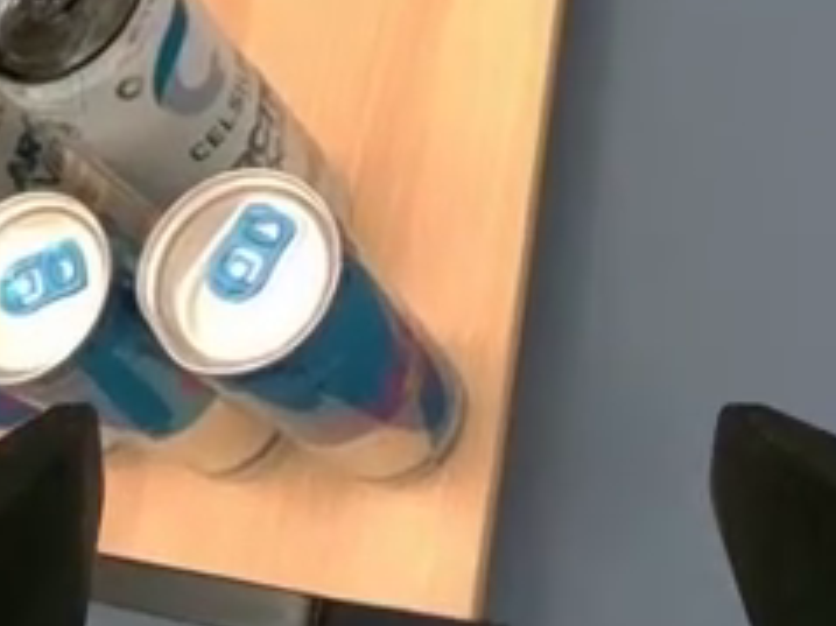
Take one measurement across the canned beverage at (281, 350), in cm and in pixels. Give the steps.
Real size ~ 4.3 cm
Opposite edges: (229, 392), (376, 278)
Apparent size = sqrt((376 - 229)**2 + (392 - 278)**2) = 186 px
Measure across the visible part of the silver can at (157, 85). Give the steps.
Real size ~ 4.7 cm
Opposite edges: (82, 146), (221, 34)
Apparent size = sqrt((221 - 82)**2 + (146 - 34)**2) = 179 px
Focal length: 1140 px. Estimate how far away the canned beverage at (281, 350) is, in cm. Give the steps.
Distance = focal length * real size / apparent size = 1140 * 4.3 / 186 = 26.4 cm
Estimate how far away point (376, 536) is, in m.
0.359
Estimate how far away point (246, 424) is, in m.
0.350
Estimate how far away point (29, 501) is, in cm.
8.5
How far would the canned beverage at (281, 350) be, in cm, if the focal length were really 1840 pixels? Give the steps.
Distance = focal length * real size / apparent size = 1840 * 4.3 / 186 = 42.5 cm
